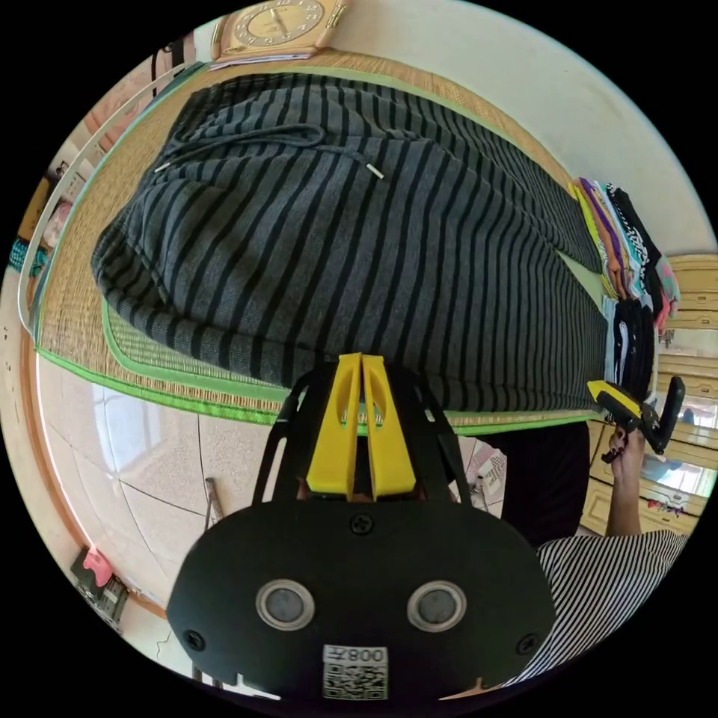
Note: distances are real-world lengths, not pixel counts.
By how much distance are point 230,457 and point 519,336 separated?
1.342 m

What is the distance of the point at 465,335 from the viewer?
1.062 feet

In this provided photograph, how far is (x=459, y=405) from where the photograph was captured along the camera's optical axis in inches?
11.82

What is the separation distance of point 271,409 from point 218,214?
28.5 centimetres

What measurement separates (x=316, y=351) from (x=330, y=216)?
196 millimetres

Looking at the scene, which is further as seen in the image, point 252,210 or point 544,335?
point 544,335

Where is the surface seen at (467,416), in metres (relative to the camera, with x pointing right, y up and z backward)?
(0.183, -0.088, -0.329)

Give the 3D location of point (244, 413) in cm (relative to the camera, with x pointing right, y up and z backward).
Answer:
(-15.7, -6.6, -25.6)

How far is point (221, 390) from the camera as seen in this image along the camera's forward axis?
244 mm

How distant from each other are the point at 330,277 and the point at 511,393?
1.230 feet

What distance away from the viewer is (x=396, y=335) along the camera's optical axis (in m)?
0.290

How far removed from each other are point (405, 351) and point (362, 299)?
94mm

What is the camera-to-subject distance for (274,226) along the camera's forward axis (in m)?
0.238

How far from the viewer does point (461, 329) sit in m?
0.322

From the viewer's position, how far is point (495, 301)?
0.348 metres

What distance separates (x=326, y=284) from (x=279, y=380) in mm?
136

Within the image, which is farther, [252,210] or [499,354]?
[499,354]

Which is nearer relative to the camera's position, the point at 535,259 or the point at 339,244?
the point at 339,244

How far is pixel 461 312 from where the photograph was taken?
32.4cm

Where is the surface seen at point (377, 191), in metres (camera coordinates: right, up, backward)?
(0.026, 0.277, -0.268)

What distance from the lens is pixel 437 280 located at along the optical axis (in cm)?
31.1
